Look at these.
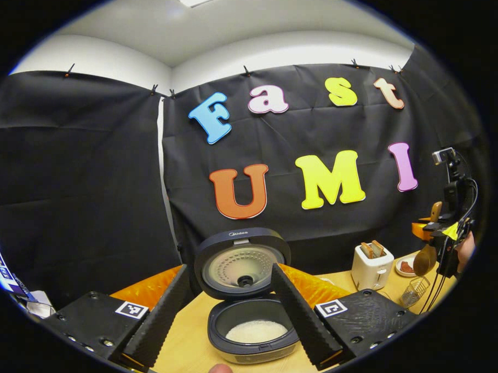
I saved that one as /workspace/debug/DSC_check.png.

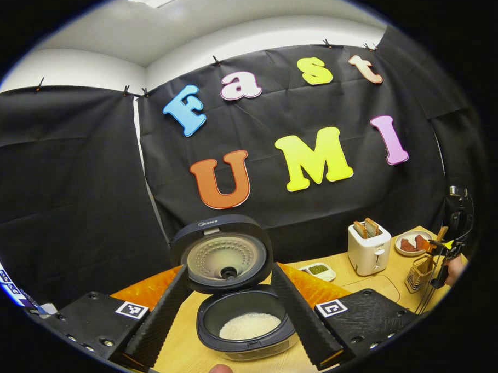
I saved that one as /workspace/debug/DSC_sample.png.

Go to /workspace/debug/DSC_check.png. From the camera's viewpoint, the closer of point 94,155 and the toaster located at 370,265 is the toaster located at 370,265.
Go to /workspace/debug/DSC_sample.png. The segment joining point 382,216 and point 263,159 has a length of 71.7 cm.
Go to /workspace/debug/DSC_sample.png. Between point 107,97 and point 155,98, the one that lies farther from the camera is point 155,98.
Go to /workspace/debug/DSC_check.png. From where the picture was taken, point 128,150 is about 76.5 cm away.
